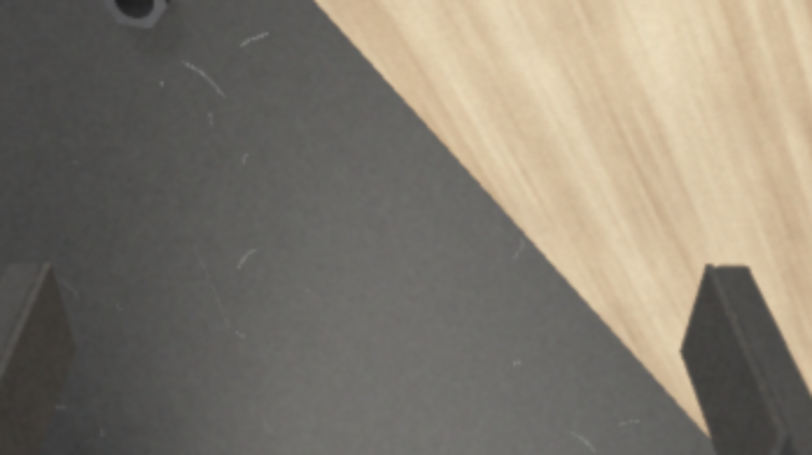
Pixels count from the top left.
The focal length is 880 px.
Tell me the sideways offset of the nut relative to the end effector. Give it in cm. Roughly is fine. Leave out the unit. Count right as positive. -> -6
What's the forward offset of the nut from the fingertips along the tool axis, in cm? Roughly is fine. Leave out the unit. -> 9
